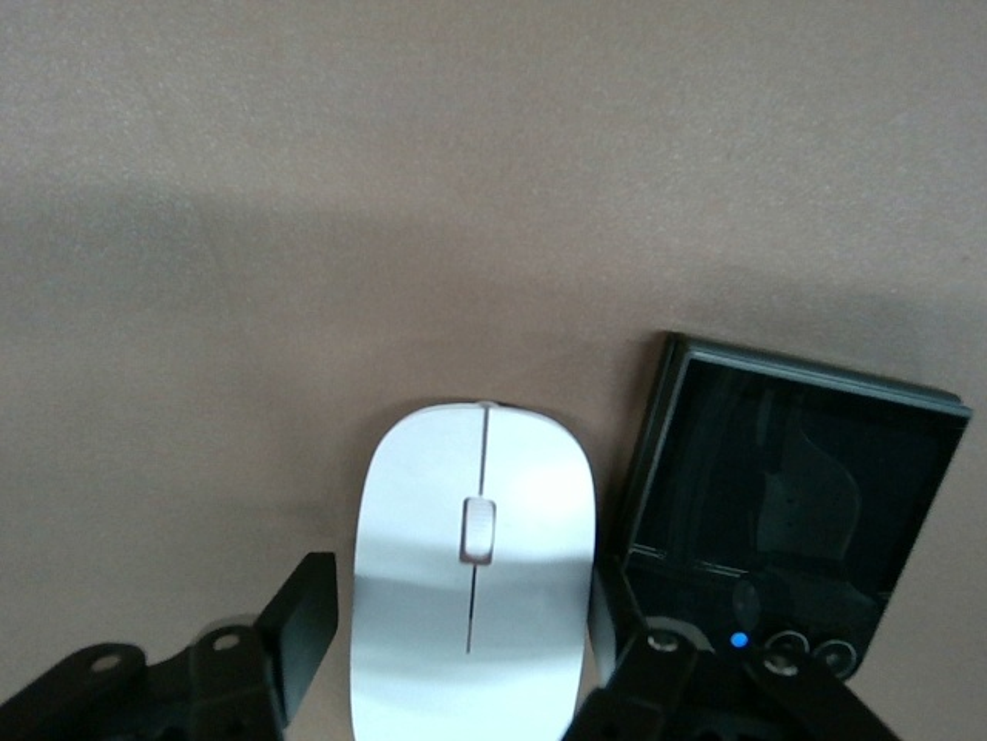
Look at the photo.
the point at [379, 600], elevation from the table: 23 mm
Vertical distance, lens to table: 144 mm
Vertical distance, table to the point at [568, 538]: 21 mm
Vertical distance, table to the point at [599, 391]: 0 mm
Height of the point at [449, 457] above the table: 19 mm
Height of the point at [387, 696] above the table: 26 mm
